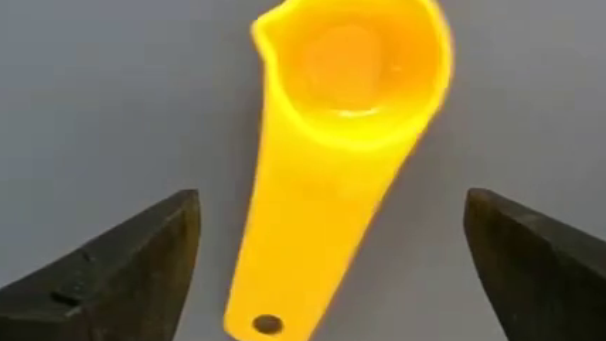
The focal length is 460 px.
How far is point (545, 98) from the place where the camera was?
185 millimetres

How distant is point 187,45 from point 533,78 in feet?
0.444

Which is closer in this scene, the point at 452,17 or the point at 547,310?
the point at 547,310

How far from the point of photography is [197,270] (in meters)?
0.182

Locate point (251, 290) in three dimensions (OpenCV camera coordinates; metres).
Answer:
(-0.018, 0.042, 0.164)

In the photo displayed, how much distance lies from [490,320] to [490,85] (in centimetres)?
9.8

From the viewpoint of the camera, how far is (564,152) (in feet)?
0.620

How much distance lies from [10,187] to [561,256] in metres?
0.176

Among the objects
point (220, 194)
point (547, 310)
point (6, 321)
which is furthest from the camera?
point (220, 194)

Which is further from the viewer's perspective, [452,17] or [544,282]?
[452,17]

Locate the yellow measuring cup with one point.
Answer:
(339, 125)

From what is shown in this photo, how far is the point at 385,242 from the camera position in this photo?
188mm

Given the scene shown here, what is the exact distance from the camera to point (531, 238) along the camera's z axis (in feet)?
0.279

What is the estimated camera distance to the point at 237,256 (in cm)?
18.2

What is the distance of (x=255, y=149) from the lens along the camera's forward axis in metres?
0.175

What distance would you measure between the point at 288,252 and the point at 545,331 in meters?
0.088

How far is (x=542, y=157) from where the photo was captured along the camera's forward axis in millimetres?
189

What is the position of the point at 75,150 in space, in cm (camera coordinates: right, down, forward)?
(-8.4, -0.7, 16.9)
